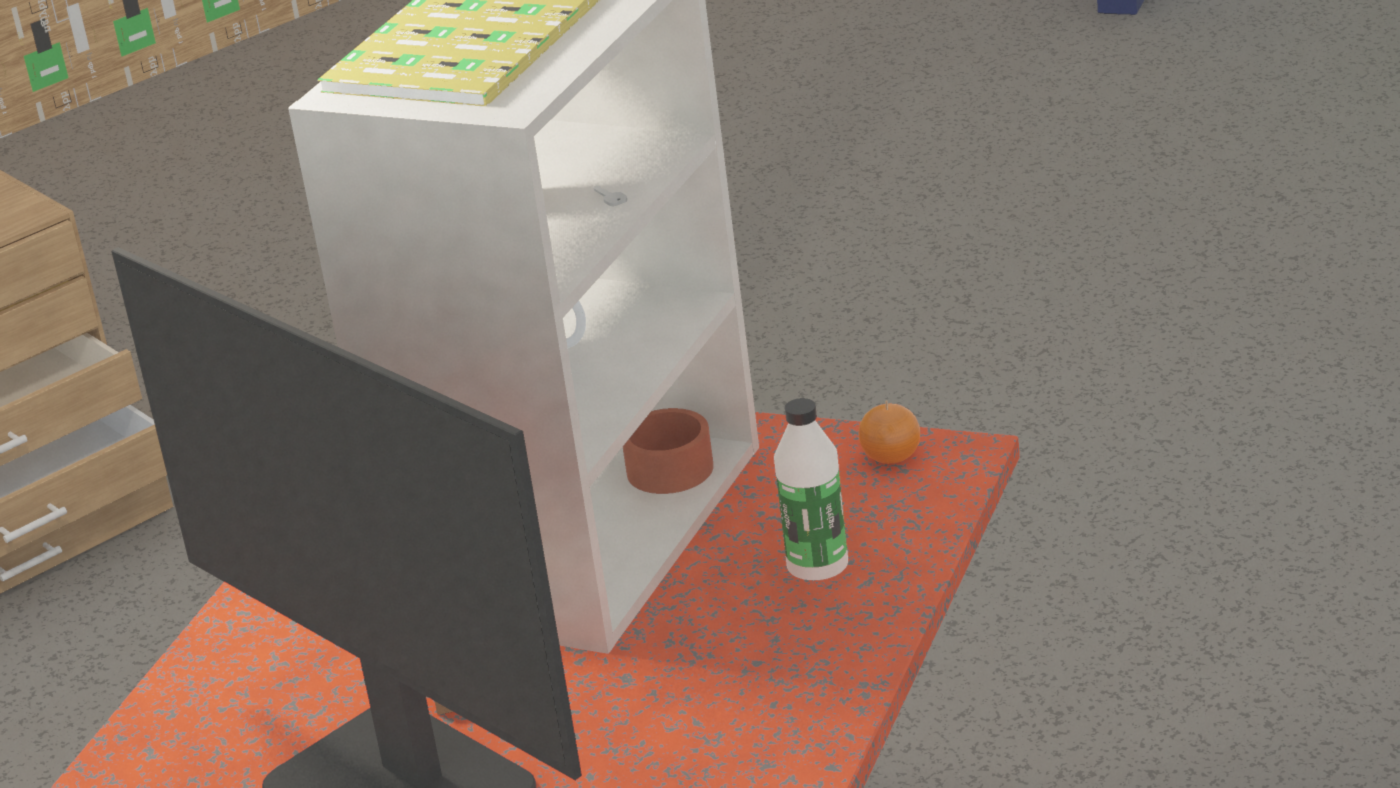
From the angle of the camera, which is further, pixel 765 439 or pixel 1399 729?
pixel 1399 729

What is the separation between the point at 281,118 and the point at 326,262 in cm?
326.1

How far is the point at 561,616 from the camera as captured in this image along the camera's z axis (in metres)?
2.670

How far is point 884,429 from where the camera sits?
112.93 inches

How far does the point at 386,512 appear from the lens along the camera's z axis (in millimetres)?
2304

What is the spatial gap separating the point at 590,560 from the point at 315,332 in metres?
2.398

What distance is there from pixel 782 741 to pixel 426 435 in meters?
0.518

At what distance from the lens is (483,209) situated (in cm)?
245.1

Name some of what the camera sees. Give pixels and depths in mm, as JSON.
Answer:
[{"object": "bottle", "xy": [810, 496], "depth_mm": 2687}]

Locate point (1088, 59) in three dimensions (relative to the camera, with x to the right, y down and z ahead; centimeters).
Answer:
(77.5, -66.7, 554.5)

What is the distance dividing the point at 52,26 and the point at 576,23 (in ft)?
11.470

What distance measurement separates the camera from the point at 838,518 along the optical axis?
8.912 feet

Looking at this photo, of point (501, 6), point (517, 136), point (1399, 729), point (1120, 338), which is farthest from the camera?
point (1120, 338)

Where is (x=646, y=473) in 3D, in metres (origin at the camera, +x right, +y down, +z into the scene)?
(-0.055, 0.082, 2.870)

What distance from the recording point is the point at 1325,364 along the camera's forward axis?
14.599 feet

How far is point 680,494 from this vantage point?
2.872 m

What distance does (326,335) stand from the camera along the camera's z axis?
193.47 inches

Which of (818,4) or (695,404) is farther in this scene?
(818,4)
